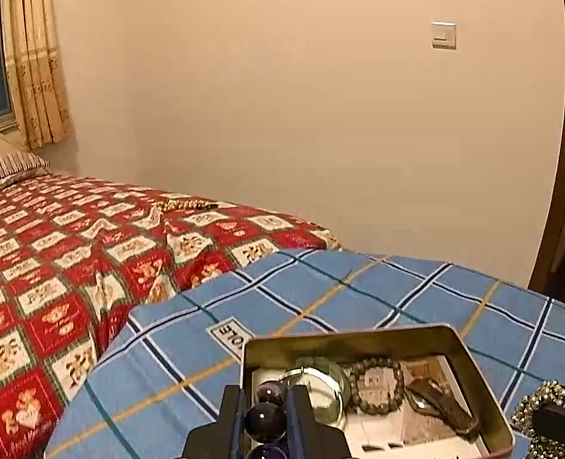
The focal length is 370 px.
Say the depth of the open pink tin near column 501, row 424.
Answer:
Around 0.21 m.
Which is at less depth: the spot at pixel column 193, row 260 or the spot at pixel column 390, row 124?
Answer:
The spot at pixel column 193, row 260 is nearer the lens.
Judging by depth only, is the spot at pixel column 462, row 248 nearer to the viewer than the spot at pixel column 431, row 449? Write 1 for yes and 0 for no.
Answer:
0
